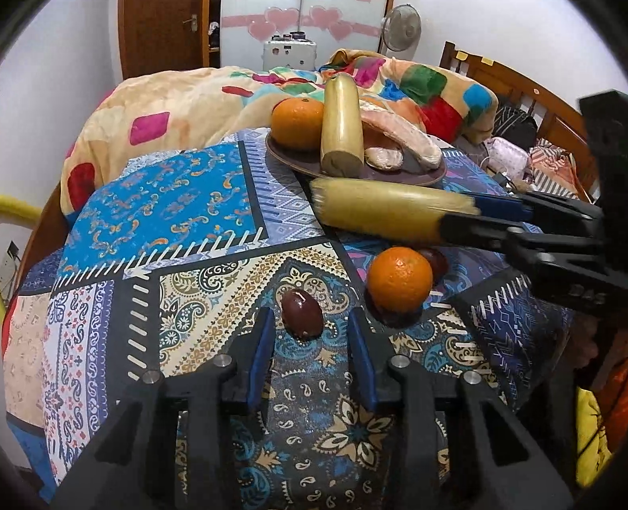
> What's the distance to the surface at [156, 76] from the camera position? Report lengths in cm. Number only.
47.1
> Depth reading at the surface at [273, 167]? Report lengths in cm. Number only.
22.6
> How do the surface at [143, 259] and the surface at [357, 323] compare, which is closer to the camera?
surface at [357, 323]
> Which of the surface at [384, 129] or the surface at [323, 336] is the shorter distance from the camera?
surface at [323, 336]
> What depth does the camera see the surface at [424, 154] at? Report lengths in cm. Number only.
20.8
